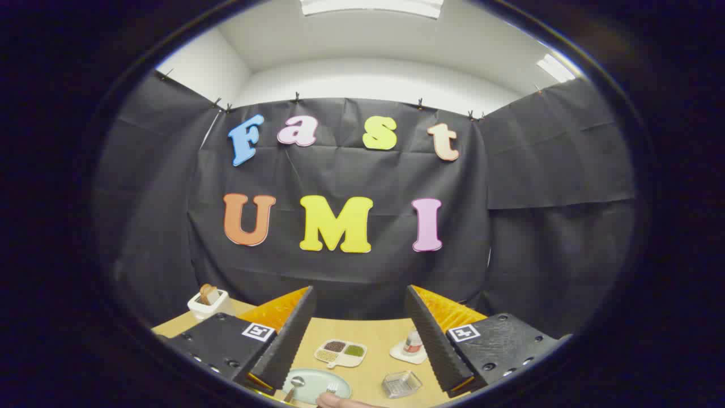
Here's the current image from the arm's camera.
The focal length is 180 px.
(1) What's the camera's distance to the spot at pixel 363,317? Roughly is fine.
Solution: 78 centimeters.
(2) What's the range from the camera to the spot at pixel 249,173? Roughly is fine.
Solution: 83 centimeters.
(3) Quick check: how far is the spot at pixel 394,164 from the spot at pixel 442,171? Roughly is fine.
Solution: 28 centimeters.
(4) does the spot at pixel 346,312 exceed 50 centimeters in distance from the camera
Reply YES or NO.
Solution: YES.
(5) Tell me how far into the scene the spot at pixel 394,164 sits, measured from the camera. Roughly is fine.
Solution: 94 centimeters.
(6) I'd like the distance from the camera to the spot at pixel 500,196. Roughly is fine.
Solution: 81 centimeters.
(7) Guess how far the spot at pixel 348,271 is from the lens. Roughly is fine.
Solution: 82 centimeters.
